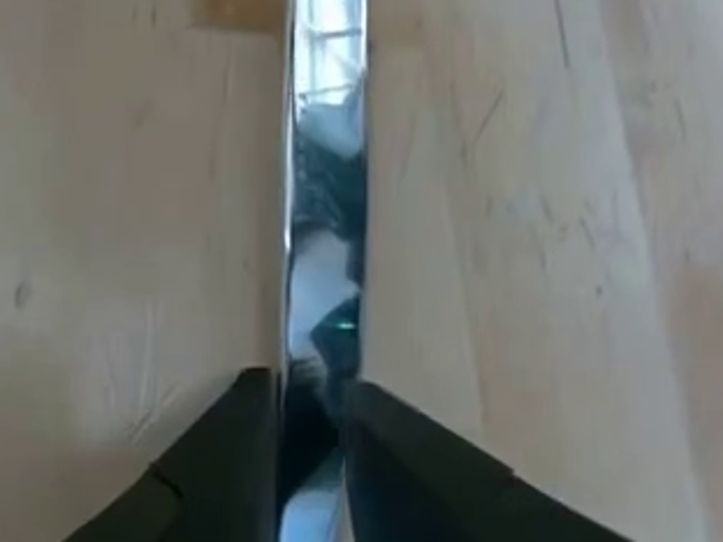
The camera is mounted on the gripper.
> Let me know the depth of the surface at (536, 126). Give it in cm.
11.2 cm or so.
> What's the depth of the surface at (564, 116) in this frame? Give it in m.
About 0.115 m.
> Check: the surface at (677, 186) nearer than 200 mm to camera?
yes
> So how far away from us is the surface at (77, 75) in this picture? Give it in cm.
The surface at (77, 75) sits about 7.7 cm away.
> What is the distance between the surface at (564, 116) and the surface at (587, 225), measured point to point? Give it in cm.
Best guess: 1.6 cm.
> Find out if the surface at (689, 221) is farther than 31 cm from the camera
no
